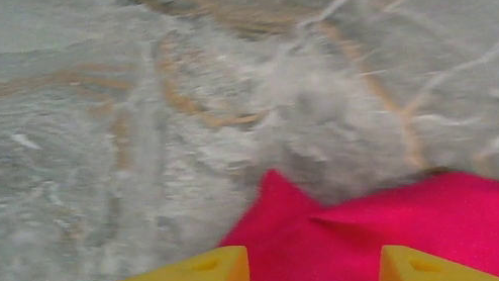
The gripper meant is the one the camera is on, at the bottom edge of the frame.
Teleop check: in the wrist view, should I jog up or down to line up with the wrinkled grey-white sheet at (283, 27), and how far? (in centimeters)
Should be 3.6 centimetres up.

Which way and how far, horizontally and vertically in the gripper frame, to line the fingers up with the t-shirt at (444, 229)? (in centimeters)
Shift 5.2 centimetres right and 3.6 centimetres down.

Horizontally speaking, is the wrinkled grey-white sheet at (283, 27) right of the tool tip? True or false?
False

